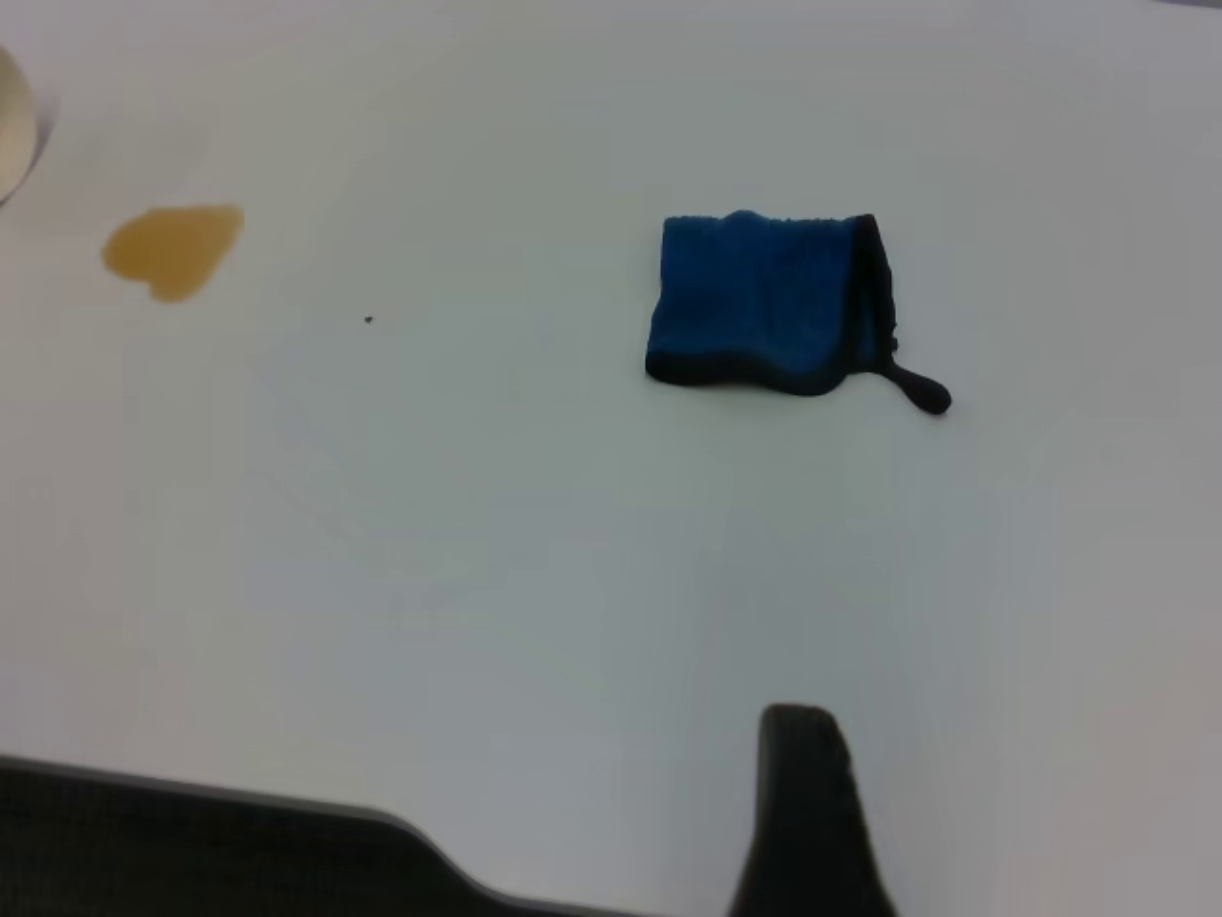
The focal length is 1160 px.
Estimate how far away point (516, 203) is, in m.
0.640
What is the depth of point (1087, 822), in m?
0.464
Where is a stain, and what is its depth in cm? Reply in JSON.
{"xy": [172, 247], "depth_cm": 62.1}
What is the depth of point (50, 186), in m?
0.643
